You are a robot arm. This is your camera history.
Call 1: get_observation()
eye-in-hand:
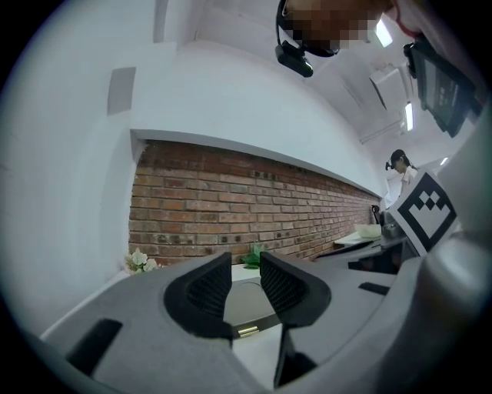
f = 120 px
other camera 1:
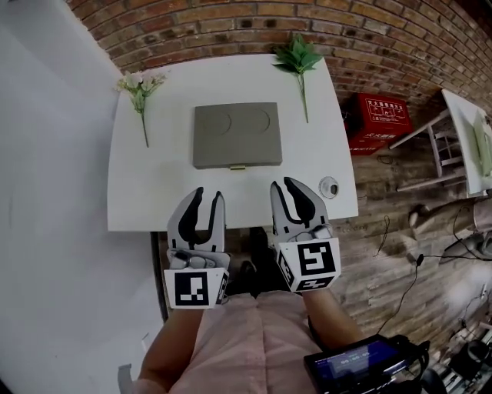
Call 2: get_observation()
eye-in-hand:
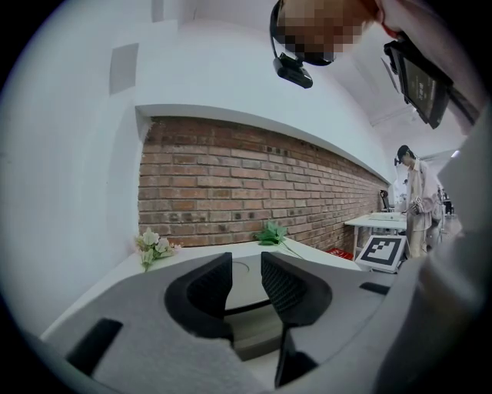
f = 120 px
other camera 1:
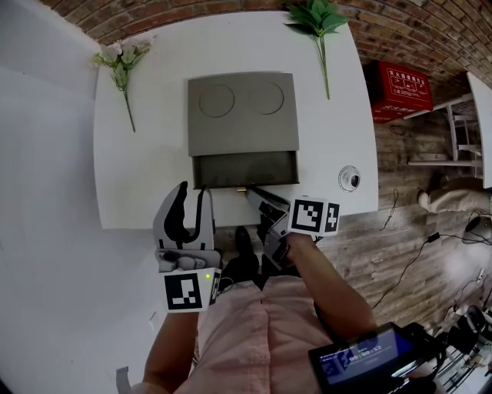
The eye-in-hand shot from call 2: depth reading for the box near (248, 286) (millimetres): 205
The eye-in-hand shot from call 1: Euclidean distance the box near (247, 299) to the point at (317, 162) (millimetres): 1042
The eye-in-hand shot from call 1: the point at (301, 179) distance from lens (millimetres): 963
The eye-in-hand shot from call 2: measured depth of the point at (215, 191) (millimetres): 579
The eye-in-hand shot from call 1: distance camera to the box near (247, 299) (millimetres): 243
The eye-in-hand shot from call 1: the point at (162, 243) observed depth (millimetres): 476
